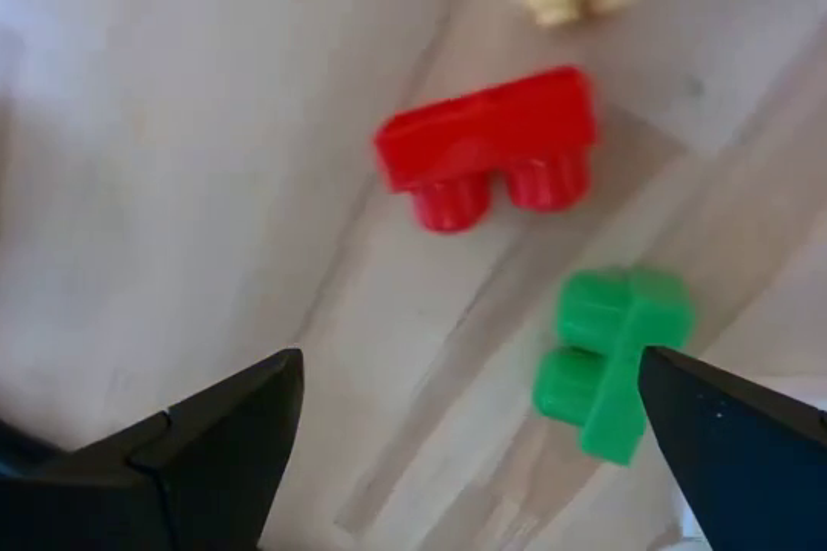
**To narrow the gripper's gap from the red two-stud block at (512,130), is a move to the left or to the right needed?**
right

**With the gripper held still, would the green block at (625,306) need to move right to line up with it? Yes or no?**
no

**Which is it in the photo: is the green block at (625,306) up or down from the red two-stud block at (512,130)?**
down

